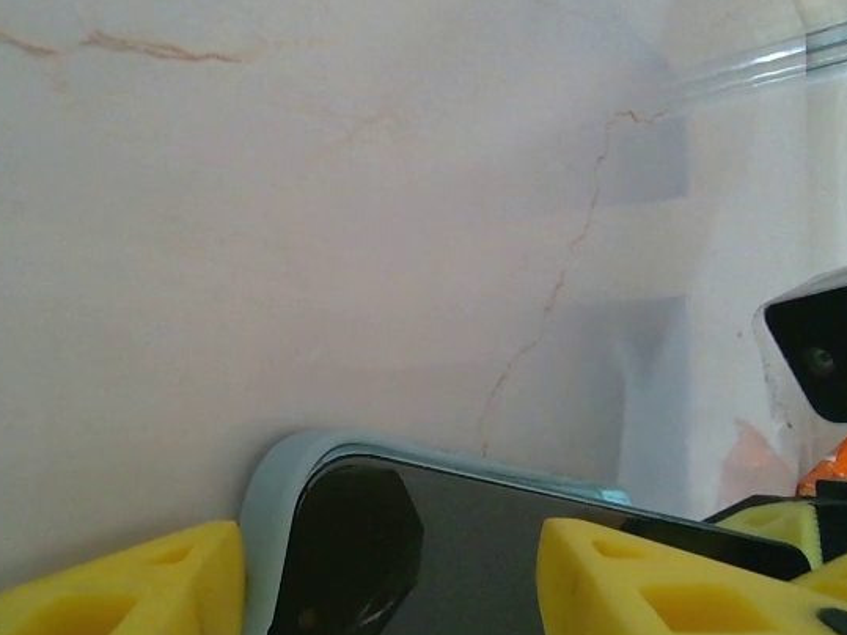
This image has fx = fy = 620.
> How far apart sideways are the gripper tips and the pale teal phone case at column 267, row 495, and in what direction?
About 2.0 centimetres left, I think.
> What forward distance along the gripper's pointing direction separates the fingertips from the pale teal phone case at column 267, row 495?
Around 0.9 centimetres forward.
